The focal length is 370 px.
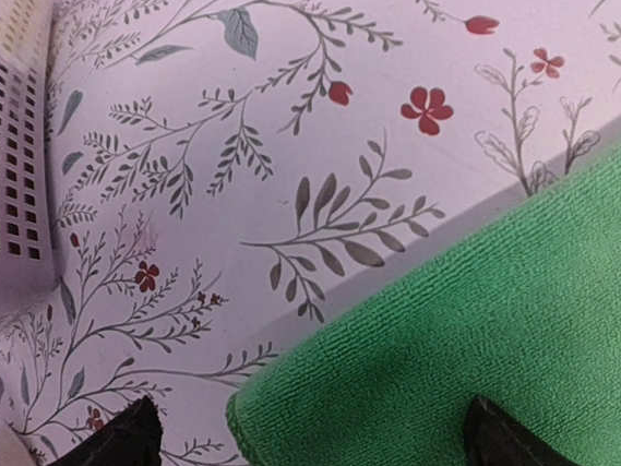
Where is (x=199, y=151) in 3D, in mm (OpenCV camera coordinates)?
(-45, -33, 144)

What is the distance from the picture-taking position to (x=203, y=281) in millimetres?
136

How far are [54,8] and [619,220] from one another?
41.4cm

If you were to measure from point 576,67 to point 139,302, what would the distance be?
0.19 m

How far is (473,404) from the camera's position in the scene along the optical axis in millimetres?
90

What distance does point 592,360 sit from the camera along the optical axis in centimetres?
7.9

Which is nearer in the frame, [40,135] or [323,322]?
[323,322]

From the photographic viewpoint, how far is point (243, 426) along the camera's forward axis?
103 mm

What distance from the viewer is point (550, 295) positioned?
0.09 m

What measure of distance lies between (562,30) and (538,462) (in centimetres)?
13.0

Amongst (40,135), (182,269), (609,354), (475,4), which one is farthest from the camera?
(40,135)

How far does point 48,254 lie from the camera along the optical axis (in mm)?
165

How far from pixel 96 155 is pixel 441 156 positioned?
6.62 inches

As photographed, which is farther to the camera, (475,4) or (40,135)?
(40,135)

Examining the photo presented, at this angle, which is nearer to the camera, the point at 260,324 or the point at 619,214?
the point at 619,214

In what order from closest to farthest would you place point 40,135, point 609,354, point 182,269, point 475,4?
point 609,354
point 475,4
point 182,269
point 40,135

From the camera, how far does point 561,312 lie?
0.08 m

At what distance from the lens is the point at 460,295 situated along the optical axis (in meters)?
0.09

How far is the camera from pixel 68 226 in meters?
0.18

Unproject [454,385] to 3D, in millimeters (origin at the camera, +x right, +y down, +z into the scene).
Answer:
(40, 43, 93)

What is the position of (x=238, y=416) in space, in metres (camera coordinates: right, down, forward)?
(-0.022, 0.056, 0.104)

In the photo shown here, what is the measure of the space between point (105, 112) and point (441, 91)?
6.66 inches

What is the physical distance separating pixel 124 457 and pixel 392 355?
0.246 feet
